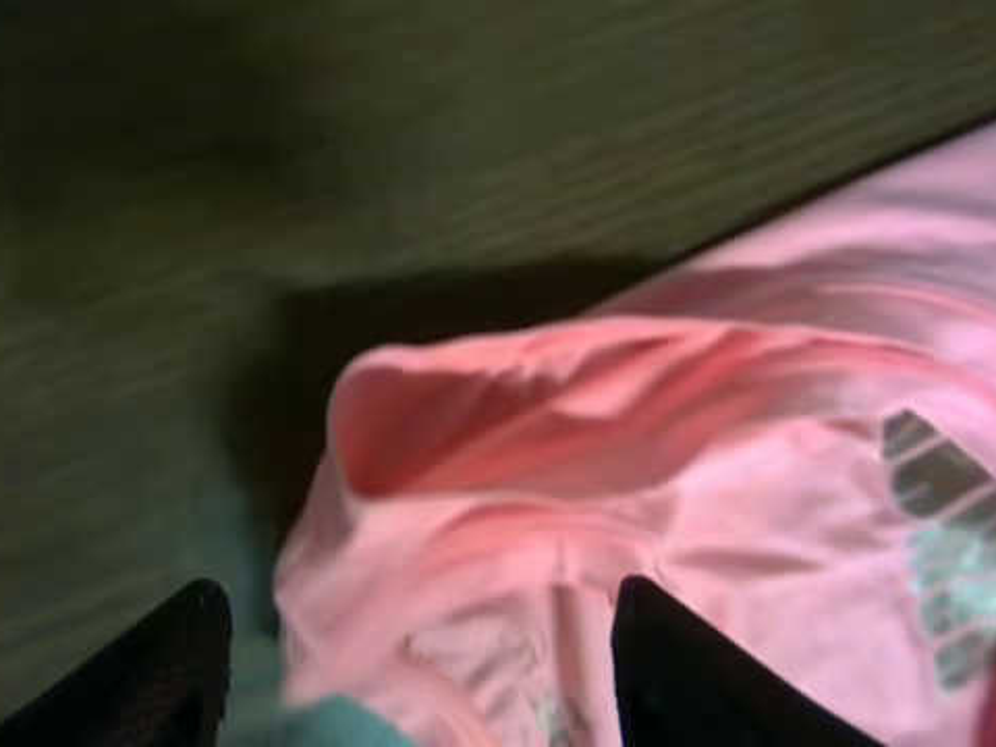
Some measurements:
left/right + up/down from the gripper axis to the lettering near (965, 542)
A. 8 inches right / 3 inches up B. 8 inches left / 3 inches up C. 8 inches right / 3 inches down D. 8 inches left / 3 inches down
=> C. 8 inches right / 3 inches down
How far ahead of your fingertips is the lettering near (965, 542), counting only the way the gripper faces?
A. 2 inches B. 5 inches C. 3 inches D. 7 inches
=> B. 5 inches
